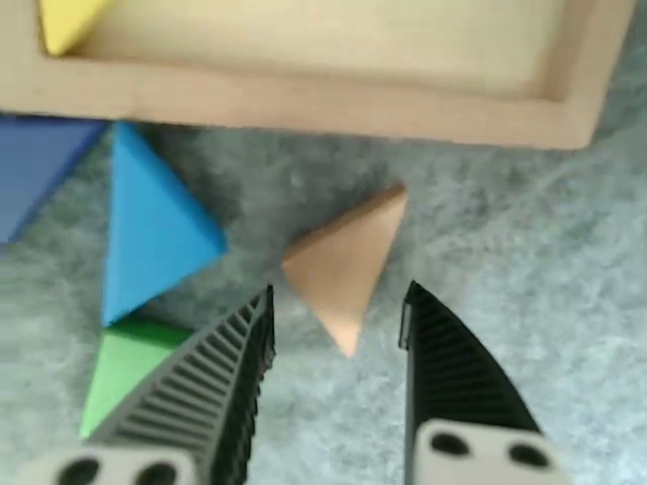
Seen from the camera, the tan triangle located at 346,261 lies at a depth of 11.0 centimetres.
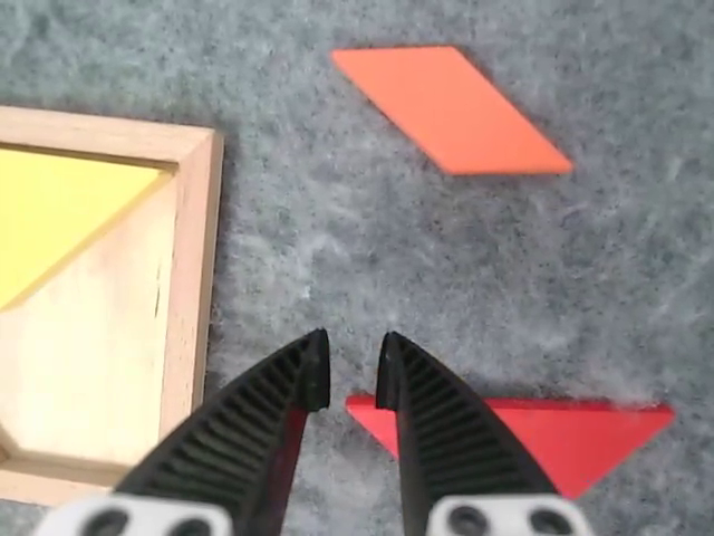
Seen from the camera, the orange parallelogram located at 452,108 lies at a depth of 14.2 centimetres.
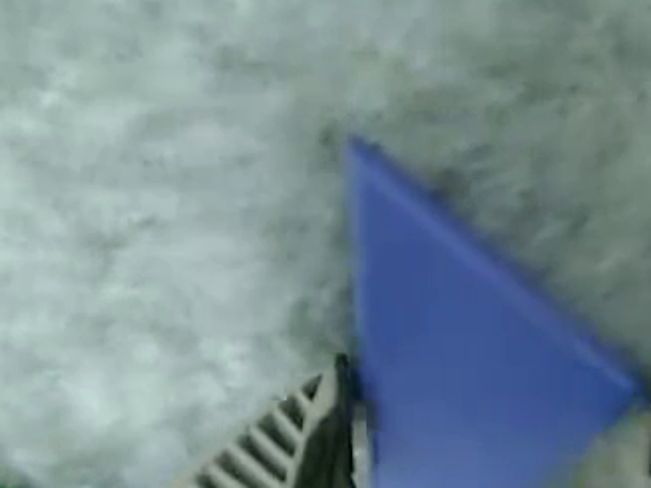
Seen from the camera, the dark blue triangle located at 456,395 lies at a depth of 11.3 centimetres.
